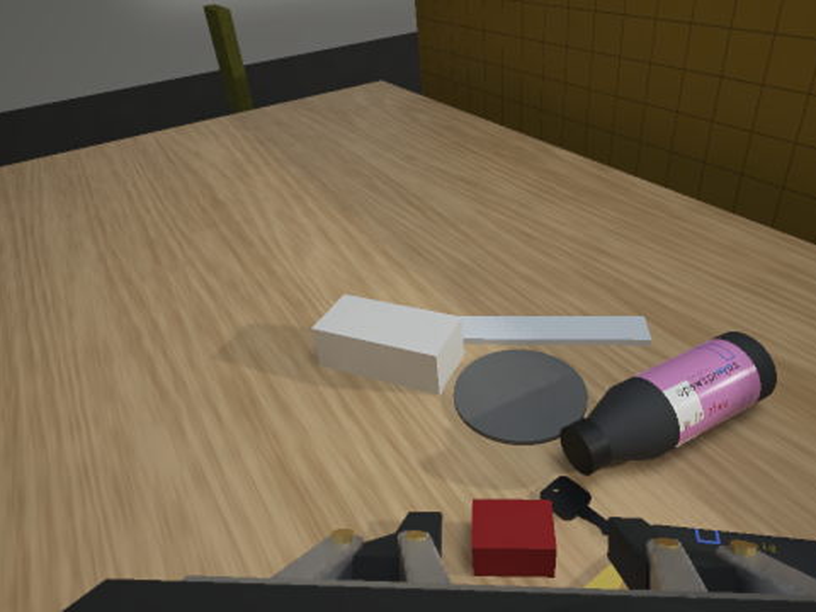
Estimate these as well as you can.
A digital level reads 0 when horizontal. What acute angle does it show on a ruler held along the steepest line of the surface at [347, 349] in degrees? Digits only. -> 90
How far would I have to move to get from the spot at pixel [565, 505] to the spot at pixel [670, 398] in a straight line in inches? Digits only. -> 3
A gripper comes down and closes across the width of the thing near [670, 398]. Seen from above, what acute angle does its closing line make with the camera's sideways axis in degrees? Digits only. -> 68
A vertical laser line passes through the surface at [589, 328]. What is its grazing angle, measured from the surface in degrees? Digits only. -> 90
